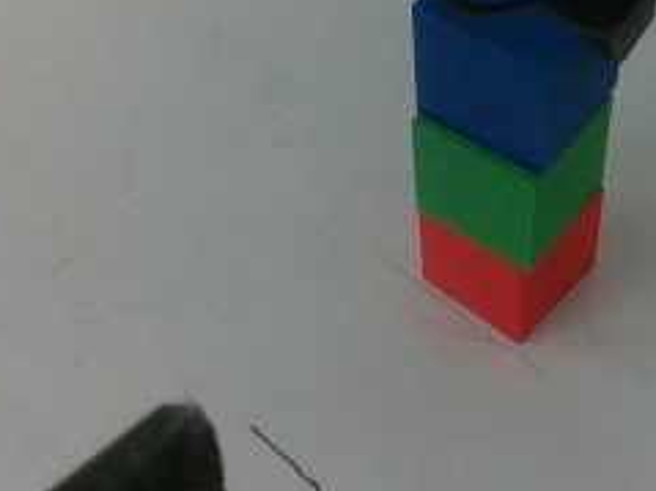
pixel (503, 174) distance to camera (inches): 15.9
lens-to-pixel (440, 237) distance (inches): 18.1
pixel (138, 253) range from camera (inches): 20.2
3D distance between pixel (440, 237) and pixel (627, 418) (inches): 3.8
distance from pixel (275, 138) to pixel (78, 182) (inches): 3.3
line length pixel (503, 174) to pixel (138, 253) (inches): 6.8
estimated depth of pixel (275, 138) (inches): 21.5
